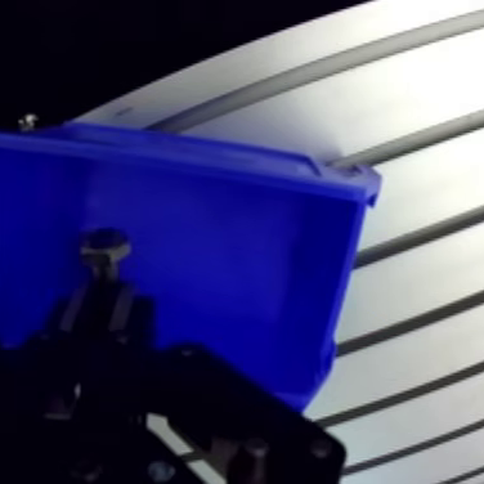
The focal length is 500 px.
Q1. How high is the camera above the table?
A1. 24.5 centimeters

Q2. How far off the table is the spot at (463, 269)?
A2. 0.0 centimeters

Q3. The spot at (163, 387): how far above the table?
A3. 14.3 centimeters

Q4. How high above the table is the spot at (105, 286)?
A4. 9.9 centimeters

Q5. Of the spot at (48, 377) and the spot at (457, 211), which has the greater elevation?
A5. The spot at (48, 377)

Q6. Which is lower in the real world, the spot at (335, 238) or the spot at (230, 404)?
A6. The spot at (335, 238)

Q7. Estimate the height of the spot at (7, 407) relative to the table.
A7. 16.9 centimeters

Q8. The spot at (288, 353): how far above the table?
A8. 2.9 centimeters

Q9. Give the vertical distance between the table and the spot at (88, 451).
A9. 17.9 centimeters

